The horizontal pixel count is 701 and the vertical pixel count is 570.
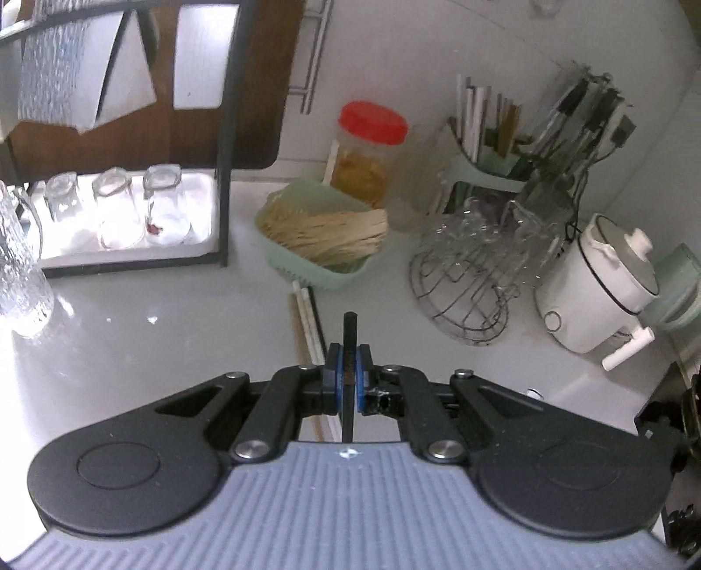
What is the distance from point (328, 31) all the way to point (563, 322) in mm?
535

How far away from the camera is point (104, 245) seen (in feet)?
1.027

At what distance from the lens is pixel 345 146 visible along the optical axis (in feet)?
1.300

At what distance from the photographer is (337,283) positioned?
1.173ft

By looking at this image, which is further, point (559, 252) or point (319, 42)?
point (559, 252)

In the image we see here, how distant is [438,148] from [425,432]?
458mm

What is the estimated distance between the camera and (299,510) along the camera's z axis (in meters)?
0.043

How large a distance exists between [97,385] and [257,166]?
30.7cm

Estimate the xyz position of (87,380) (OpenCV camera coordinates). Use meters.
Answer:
(-0.257, 0.103, 0.233)

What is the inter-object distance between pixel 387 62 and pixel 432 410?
447 mm

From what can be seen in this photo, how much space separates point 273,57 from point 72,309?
0.359 meters

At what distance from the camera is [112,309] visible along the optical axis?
0.288m

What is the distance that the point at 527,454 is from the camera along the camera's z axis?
0.171 ft

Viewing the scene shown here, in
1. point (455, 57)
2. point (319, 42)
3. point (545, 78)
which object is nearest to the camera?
point (319, 42)

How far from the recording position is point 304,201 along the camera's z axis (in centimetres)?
41.7

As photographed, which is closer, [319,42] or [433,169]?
[319,42]

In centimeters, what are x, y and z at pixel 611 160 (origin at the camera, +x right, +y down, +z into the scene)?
(73.9, -32.7, 66.4)

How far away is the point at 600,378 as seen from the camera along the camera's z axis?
1.444 feet

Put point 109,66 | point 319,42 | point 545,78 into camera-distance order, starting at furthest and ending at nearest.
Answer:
1. point 545,78
2. point 319,42
3. point 109,66

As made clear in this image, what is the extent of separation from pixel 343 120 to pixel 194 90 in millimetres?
209

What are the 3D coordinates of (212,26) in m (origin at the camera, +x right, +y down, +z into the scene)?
(-0.102, -0.184, 0.174)

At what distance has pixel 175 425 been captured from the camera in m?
0.061

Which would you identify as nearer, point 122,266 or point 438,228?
point 122,266
